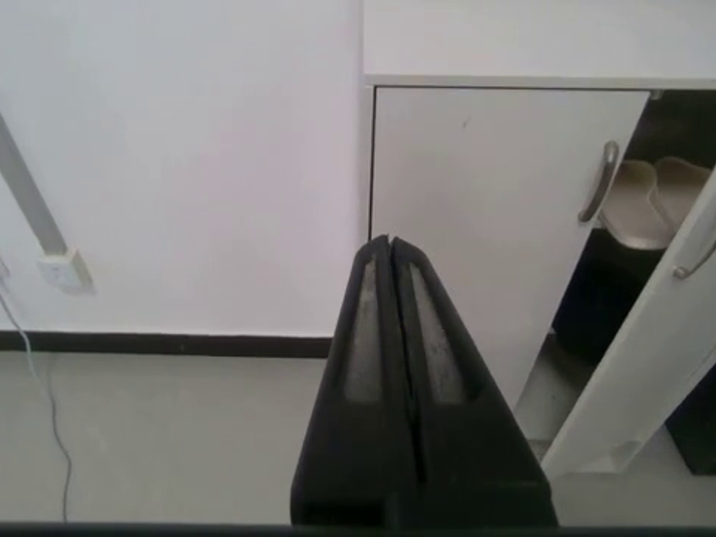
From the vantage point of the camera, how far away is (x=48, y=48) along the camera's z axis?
0.644 m

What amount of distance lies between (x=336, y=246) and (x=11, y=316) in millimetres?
705

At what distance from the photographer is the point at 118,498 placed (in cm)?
86.0

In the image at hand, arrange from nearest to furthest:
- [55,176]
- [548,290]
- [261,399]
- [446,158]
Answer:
[446,158] → [548,290] → [55,176] → [261,399]

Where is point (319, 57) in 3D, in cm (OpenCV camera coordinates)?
(-5.0, -27.8, 64.9)

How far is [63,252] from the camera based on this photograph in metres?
0.869

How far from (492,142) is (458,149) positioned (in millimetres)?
30

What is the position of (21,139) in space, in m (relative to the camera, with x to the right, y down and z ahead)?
(-0.506, -0.194, 0.729)

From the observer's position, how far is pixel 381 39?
43.4 cm

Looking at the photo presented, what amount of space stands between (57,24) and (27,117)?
15.7 centimetres

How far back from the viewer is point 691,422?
2.946 feet

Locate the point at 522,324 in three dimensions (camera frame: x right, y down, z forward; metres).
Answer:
(0.203, 0.069, 0.607)

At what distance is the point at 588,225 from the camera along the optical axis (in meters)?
0.499

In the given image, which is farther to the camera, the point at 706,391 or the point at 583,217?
the point at 706,391

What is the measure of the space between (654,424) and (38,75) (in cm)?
104.0

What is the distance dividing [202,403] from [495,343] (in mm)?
631

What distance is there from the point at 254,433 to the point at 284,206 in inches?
17.70

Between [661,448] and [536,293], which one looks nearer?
[536,293]

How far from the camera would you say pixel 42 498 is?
0.860 m

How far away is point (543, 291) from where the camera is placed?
1.858 feet

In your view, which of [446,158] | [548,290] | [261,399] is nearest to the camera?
[446,158]

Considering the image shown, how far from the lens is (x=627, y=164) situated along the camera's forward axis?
599 mm

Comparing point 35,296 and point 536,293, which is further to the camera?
point 35,296
